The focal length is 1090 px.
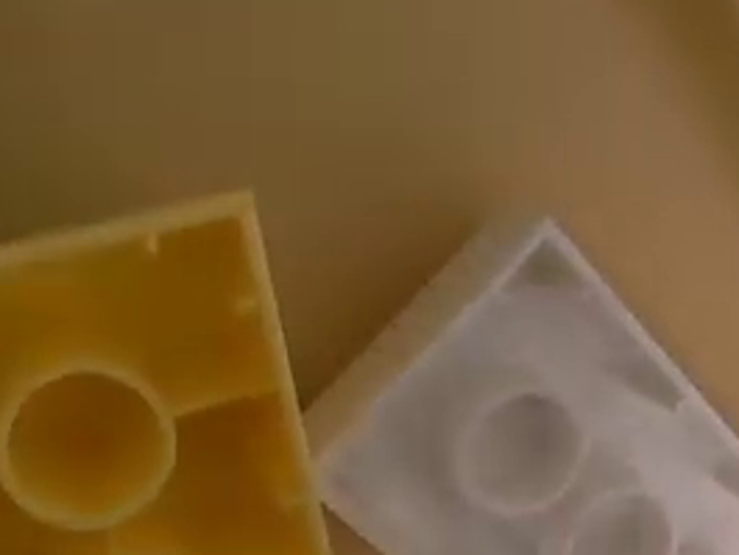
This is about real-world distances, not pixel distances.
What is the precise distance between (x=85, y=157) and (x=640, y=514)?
0.064 metres

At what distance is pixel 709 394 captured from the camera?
4.64 inches

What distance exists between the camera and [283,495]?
0.286ft

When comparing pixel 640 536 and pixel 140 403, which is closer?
pixel 140 403

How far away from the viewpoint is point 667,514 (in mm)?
109

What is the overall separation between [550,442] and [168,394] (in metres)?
0.040

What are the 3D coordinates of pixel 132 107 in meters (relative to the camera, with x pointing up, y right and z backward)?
(0.015, -0.021, -0.098)

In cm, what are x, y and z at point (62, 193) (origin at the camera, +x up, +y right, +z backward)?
(0.7, -2.7, -9.7)

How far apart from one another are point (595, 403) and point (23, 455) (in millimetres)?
54

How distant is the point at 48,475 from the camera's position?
0.081m

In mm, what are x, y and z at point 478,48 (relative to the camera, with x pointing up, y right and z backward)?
(21, 10, -105)

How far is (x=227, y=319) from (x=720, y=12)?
58 mm

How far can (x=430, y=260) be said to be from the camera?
0.354ft

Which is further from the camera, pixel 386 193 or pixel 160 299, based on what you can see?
pixel 386 193

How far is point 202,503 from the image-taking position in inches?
3.39

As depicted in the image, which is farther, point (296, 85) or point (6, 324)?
point (296, 85)

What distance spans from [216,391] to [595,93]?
0.165 feet

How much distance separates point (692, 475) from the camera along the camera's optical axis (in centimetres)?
11.0

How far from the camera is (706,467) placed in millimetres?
110

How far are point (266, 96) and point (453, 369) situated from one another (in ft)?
0.098

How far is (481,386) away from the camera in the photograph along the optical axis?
0.101 meters
